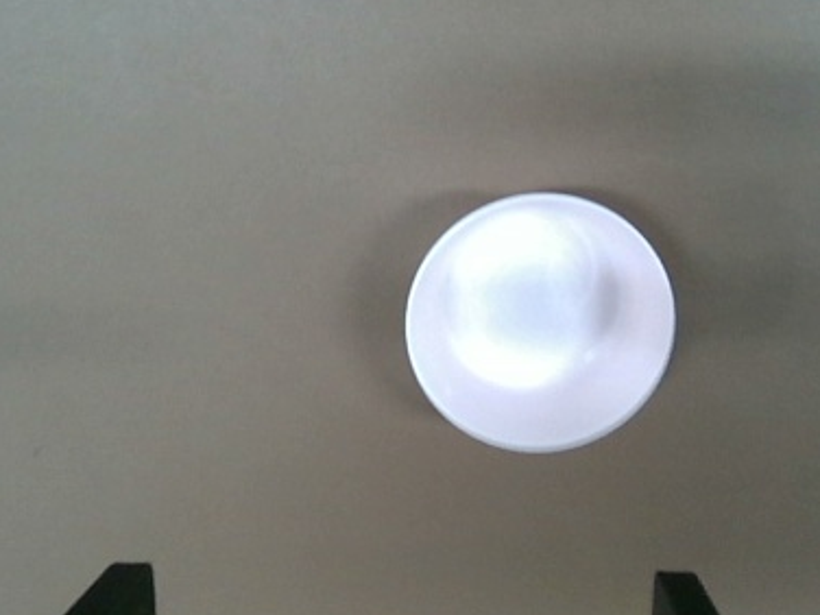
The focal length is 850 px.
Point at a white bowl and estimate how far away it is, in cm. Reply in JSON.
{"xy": [541, 302], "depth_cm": 40.5}
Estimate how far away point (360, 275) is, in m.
0.41
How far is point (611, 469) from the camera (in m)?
0.44
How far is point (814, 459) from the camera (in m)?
0.43
